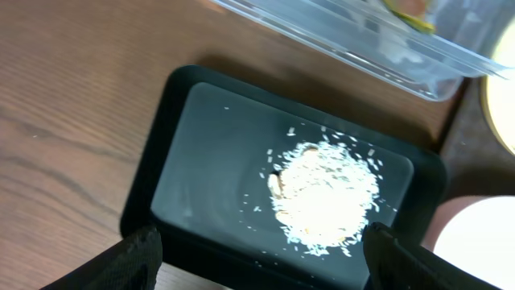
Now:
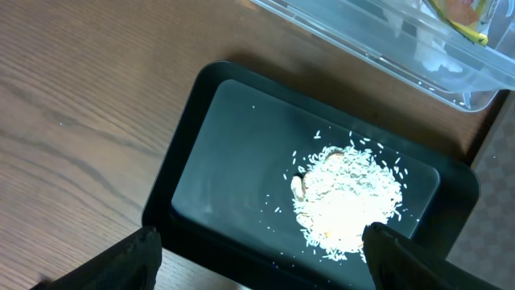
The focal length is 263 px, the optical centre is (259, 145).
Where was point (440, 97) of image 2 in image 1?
[407, 88]
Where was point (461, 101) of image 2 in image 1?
[427, 91]
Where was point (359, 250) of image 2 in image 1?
[340, 244]
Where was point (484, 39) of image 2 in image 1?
[432, 29]
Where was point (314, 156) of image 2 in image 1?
[289, 153]
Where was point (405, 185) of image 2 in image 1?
[380, 176]
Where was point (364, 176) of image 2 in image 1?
[339, 169]
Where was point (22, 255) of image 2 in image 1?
[0, 274]
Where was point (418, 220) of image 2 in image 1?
[395, 210]
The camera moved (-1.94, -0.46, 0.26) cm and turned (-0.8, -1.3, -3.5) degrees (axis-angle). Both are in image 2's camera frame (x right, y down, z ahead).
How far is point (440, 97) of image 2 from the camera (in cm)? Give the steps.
Match in image 1: (407, 88)
Lens distortion: small
With the camera's turn undone = (407, 88) rotated by (0.8, 1.3, 3.5) degrees = (419, 93)
Disparity in x = 419 − 440 = -21 px
Pixels from centre = 419 − 259 = 160 px
Depth = (focal length × move right − pixels from centre × move ahead) ÷ disparity = (263 × (-1.94) − 160 × 0.26) ÷ (-21) = (-510.22 − 41.6) ÷ (-21) = -551.82 ÷ (-21) = 26.3 cm
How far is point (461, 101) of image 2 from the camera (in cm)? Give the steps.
Match in image 1: (427, 91)
Lens distortion: small
With the camera's turn undone = (427, 91) rotated by (0.8, 1.3, 3.5) degrees = (439, 97)
Disparity in x = 439 − 461 = -22 px
Pixels from centre = 439 − 259 = 180 px
Depth = (focal length × move right − pixels from centre × move ahead) ÷ disparity = (263 × (-1.94) − 180 × 0.26) ÷ (-22) = (-510.22 − 46.8) ÷ (-22) = -557.02 ÷ (-22) = 25.3 cm
